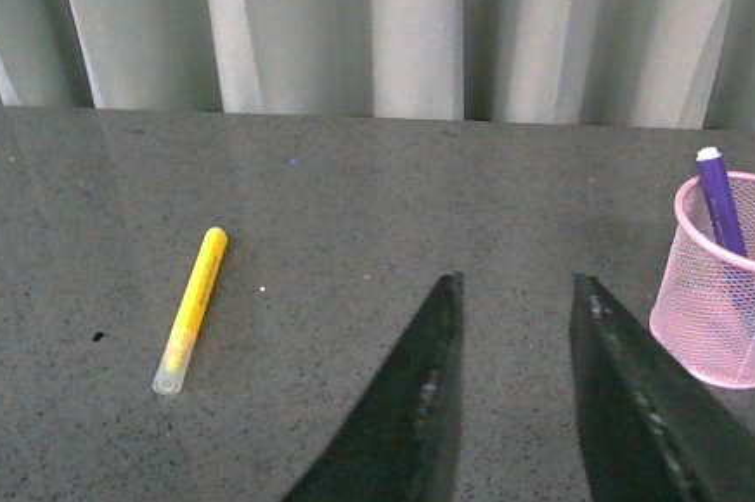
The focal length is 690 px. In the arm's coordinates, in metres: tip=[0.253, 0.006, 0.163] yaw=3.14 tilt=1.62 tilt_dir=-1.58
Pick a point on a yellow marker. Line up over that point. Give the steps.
Yellow marker: pixel (194, 302)
Going straight down, the gripper lands: below the image
Offset right in the image ≈ -0.157 m
Offset up in the image ≈ 0.258 m
Image right, in the arm's axes = (cos(yaw), sin(yaw)) = (cos(3.14), sin(3.14)) = (-1.000, 0.002)
Image up, in the arm's axes = (-sin(yaw), cos(yaw)) = (-0.002, -1.000)
Move = offset right × image right + offset up × image up = -0.157 × (-1.000, 0.002) + 0.258 × (-0.002, -1.000) = (0.156, -0.258) m
New position = tip + move = (0.253, 0.006) + (0.156, -0.258) = (0.409, -0.252) m
Length of the move = √(0.156² + (-0.258)²) = 0.301 m
Lined up before moving (within 0.02 m)? 0.301 ≥ 0.02, so no
